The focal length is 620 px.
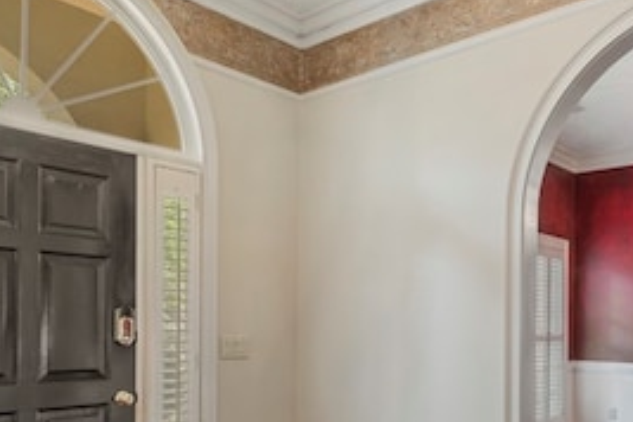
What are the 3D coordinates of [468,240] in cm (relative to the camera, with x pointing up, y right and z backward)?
(-16, 78, -308)

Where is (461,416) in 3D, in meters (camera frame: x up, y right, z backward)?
(-1.05, 0.74, -2.96)

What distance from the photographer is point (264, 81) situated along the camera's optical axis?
13.2 feet

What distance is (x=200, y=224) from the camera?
11.8ft

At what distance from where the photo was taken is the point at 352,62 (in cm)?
388

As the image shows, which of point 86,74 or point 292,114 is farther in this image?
point 292,114

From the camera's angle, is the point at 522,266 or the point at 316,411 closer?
the point at 522,266

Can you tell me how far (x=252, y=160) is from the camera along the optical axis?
12.8 feet

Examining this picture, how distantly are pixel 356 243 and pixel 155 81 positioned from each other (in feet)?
4.44

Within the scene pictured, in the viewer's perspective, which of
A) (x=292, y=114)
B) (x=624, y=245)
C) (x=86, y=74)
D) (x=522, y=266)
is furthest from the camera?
(x=624, y=245)

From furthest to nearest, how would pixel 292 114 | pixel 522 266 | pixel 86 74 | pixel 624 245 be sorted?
1. pixel 624 245
2. pixel 292 114
3. pixel 86 74
4. pixel 522 266

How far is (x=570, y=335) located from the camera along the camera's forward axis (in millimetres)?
6379

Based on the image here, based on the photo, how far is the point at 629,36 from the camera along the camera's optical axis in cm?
265

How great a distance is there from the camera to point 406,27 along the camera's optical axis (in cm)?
360

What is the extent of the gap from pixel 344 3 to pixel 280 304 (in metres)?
1.79

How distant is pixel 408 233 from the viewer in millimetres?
3378

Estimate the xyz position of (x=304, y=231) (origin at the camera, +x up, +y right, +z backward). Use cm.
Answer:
(-15, -4, -400)

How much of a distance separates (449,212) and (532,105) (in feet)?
2.18

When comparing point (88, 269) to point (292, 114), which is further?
point (292, 114)

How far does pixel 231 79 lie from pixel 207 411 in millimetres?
1878

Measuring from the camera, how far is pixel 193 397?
3.41 m

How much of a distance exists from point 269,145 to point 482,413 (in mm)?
2071

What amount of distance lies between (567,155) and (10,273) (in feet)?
17.3
